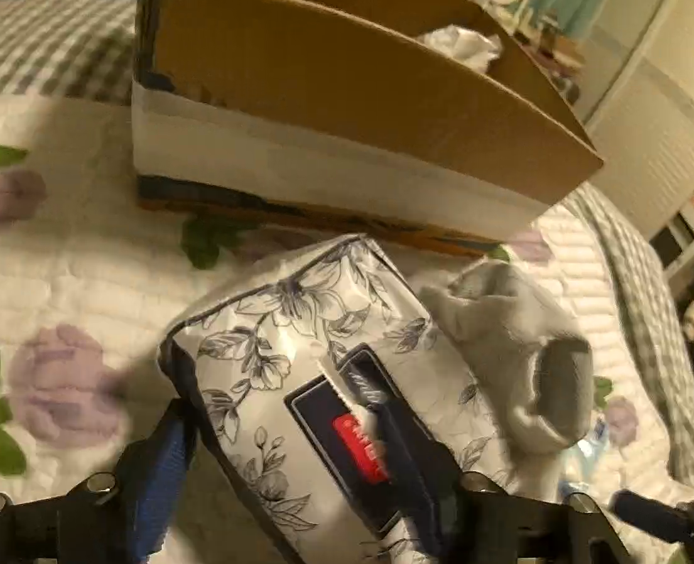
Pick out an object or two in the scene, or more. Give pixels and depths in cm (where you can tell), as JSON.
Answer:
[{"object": "brown cardboard box", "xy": [350, 76]}, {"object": "floral-printed tissue pack", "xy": [287, 365], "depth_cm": 9.6}]

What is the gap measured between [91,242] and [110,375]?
0.055m

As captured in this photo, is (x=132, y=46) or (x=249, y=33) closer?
(x=249, y=33)

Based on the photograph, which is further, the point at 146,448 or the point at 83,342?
the point at 83,342

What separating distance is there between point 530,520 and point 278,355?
7.4 cm

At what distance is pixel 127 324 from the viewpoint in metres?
0.119

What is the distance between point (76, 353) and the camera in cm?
10.5

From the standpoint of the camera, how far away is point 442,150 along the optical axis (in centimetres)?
14.8

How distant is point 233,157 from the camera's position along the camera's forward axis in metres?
0.133

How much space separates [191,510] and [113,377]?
0.168 ft

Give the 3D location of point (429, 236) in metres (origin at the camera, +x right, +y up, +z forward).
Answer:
(0.045, 0.024, 0.204)

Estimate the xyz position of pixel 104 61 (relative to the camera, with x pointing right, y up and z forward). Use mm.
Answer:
(-145, 145, 181)

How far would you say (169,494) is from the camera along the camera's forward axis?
0.074 metres

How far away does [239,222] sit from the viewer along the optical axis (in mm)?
163

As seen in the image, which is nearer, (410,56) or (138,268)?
(410,56)

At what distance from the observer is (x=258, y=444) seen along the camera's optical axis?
8.6 cm

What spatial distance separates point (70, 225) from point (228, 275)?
0.228 ft

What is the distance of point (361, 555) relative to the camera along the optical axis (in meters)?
0.082
